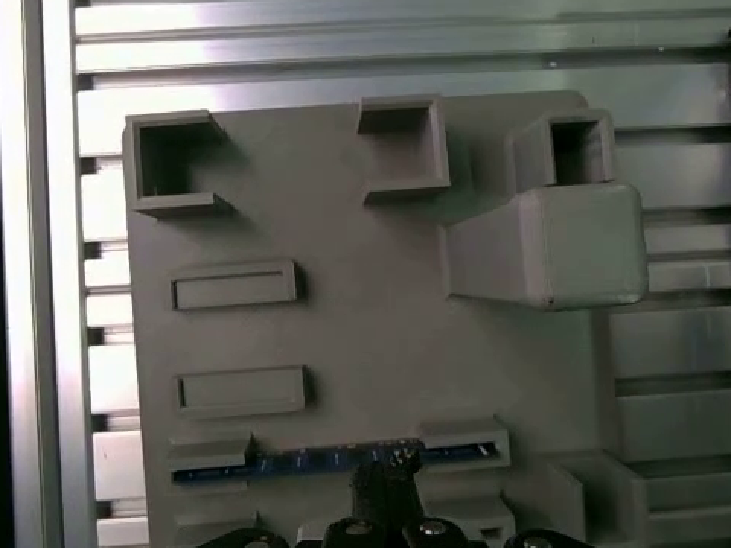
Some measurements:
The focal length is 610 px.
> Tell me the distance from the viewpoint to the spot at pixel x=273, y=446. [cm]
27 cm
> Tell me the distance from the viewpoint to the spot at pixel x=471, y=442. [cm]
25 cm
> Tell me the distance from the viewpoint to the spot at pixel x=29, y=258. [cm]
27 cm
